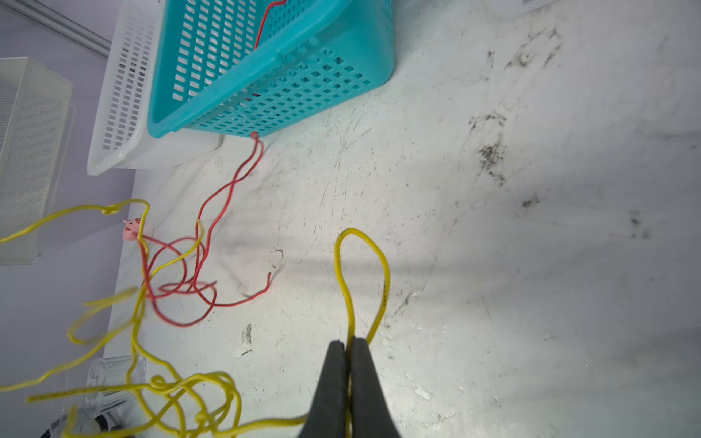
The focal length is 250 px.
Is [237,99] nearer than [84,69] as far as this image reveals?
Yes

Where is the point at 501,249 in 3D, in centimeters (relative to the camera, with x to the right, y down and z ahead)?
(9.5, 2.1, 15.0)

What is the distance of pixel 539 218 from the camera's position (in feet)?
0.466

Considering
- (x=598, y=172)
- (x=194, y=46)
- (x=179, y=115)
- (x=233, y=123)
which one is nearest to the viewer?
(x=598, y=172)

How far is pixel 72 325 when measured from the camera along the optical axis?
0.536 m

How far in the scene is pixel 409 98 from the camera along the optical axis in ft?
0.662

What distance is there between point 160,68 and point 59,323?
0.611m

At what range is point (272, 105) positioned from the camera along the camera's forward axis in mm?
221

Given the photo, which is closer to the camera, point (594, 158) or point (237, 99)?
point (594, 158)

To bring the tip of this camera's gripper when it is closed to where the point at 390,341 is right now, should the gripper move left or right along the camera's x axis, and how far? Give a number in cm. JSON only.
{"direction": "right", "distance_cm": 3.3}

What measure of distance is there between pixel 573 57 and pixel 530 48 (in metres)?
0.024

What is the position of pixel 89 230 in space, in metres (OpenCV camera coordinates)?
(-0.591, 0.040, 0.566)

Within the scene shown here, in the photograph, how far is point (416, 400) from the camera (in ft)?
0.538

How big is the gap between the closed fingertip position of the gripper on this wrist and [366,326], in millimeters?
105

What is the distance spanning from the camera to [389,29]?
0.617 feet

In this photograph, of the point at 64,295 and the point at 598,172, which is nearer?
the point at 598,172

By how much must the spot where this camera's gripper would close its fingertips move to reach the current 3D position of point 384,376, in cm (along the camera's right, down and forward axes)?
(2.9, 6.1, 8.4)

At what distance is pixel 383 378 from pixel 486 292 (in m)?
0.093

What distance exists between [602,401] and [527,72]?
0.173 m

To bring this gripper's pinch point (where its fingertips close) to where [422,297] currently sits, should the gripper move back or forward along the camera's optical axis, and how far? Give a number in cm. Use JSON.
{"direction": "forward", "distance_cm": 7.7}

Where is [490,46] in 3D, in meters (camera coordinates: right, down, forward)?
(0.101, -0.109, 0.172)

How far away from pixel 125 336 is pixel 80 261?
0.725 feet

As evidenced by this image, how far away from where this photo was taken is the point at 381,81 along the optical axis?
8.18 inches

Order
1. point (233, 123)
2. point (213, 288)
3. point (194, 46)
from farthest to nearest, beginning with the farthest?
point (213, 288)
point (194, 46)
point (233, 123)

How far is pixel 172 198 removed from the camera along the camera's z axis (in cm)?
45.0

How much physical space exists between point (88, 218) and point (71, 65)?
1.082 feet

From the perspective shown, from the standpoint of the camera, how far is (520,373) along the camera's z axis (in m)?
0.136
